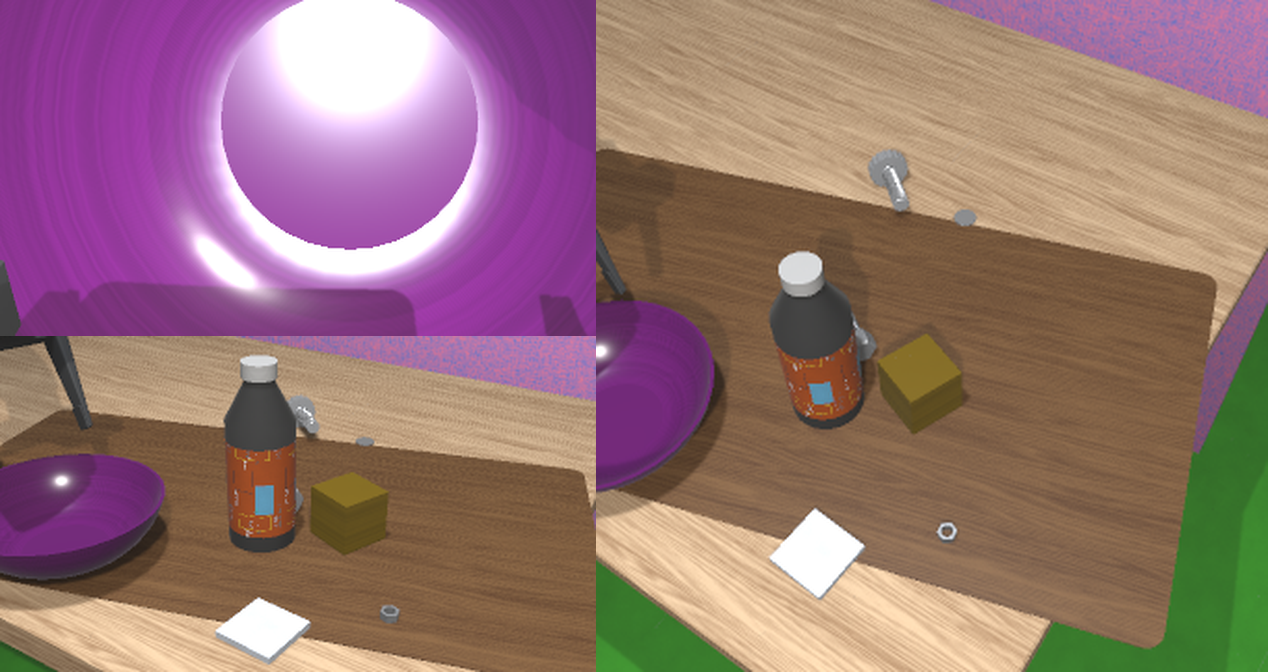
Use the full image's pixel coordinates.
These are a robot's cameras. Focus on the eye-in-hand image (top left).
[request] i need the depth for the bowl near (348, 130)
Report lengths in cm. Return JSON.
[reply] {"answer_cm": 19.7}
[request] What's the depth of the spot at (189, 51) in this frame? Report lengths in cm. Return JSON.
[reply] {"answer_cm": 19.6}
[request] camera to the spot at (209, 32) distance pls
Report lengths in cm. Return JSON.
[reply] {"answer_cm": 19.6}
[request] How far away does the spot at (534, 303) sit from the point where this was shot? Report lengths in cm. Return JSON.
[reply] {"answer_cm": 17.9}
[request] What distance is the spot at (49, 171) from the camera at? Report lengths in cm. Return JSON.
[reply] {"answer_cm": 17.3}
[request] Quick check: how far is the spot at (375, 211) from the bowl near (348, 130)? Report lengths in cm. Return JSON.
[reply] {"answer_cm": 2.4}
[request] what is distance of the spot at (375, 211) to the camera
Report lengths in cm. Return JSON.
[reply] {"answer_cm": 19.7}
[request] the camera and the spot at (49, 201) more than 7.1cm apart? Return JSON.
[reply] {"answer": true}
